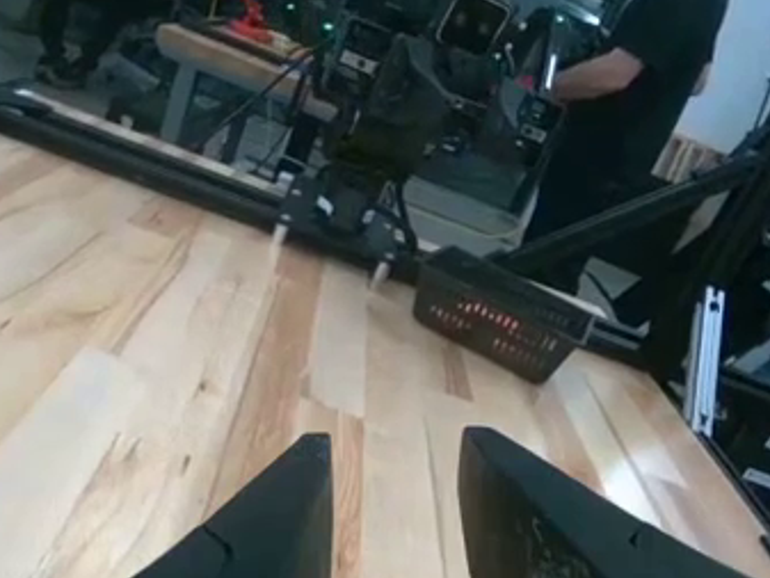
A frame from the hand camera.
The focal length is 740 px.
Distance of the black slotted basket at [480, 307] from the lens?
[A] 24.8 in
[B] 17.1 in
A

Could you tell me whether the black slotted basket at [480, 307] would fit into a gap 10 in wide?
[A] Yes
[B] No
A

